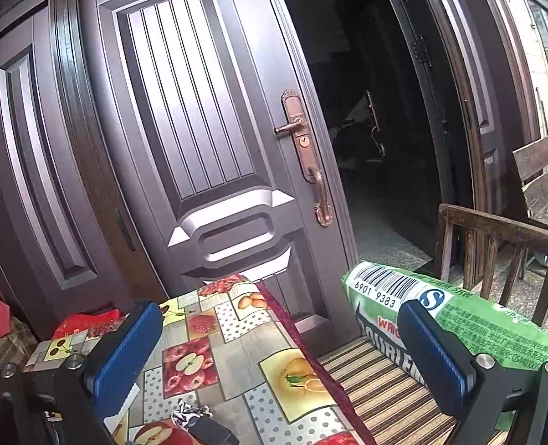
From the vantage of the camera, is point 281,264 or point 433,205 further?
point 433,205

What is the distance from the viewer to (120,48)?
2.539 feet

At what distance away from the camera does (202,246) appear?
3.367ft

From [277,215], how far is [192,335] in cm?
58.3

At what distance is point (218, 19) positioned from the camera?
0.83m

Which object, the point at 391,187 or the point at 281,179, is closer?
the point at 281,179

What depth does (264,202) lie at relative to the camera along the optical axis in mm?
1050

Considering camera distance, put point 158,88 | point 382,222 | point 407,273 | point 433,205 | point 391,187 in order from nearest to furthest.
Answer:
point 407,273
point 158,88
point 433,205
point 391,187
point 382,222

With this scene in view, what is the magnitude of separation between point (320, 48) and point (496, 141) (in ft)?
5.51

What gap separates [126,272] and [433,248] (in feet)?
5.98

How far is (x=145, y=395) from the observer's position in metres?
0.45

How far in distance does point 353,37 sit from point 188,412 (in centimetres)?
233.5

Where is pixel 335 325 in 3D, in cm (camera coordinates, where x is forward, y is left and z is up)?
(127.1, -29.7, -50.0)

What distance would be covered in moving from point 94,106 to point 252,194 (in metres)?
0.65

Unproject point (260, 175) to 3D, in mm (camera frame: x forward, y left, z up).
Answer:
(1023, 49, 174)

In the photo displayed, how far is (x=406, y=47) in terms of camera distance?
1203 millimetres

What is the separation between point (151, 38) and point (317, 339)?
147.2 centimetres

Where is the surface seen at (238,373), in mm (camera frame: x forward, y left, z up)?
(470, 67, -283)

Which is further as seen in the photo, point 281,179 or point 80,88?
point 281,179

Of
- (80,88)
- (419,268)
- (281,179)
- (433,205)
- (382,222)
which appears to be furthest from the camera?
(382,222)

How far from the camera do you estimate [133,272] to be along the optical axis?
0.85 metres

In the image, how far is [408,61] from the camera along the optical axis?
1.26m

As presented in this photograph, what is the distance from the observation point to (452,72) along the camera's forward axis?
1.01 meters
